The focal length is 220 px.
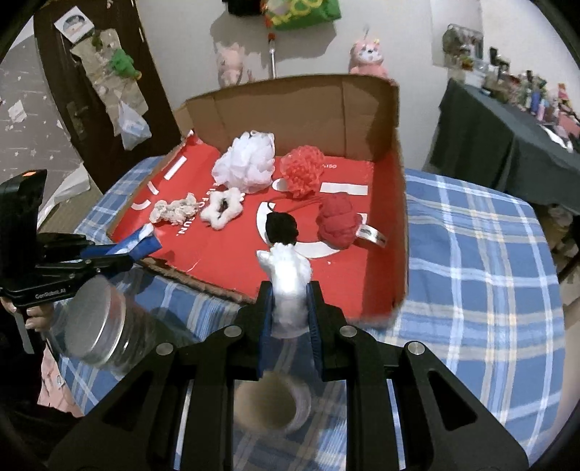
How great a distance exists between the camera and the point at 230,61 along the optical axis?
934 millimetres

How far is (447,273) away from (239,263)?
0.23 meters

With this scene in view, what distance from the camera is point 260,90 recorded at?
288mm

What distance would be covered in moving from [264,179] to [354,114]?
158 mm

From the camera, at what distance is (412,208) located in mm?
252

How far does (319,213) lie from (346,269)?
0.230ft

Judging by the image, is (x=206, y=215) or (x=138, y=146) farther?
(x=138, y=146)

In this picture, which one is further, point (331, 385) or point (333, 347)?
point (331, 385)

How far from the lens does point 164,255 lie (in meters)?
0.27

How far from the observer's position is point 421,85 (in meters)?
0.80

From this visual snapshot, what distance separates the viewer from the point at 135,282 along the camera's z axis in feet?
0.81

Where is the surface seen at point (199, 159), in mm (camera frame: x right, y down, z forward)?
(-162, -131, 375)

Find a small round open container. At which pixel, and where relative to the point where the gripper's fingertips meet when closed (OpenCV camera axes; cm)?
(270,402), offset (-1.0, 5.1, -4.0)

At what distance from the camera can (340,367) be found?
0.207 ft

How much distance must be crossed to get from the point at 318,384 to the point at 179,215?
275 millimetres

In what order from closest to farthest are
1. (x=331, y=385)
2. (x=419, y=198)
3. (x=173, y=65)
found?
(x=331, y=385) < (x=419, y=198) < (x=173, y=65)

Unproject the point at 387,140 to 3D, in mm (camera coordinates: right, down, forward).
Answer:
(145, -132, 285)

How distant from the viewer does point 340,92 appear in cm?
25.7
